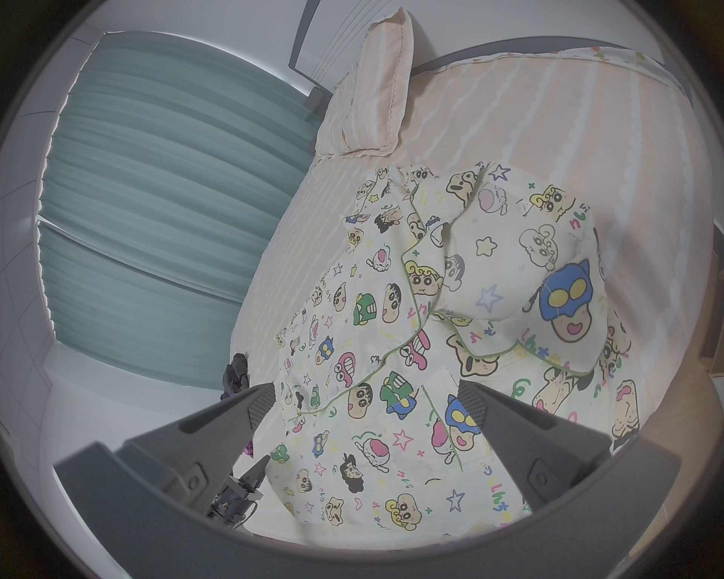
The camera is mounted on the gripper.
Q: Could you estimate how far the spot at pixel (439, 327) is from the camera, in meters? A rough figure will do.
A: 0.18 meters
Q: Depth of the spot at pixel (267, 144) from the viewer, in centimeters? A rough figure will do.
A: 111 centimeters
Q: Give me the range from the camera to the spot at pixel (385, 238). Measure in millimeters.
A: 282 millimeters
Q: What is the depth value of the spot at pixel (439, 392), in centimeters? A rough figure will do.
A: 17 centimeters
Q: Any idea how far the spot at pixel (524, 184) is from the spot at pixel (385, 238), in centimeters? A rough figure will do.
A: 19 centimeters
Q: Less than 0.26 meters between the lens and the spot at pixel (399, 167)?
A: nope
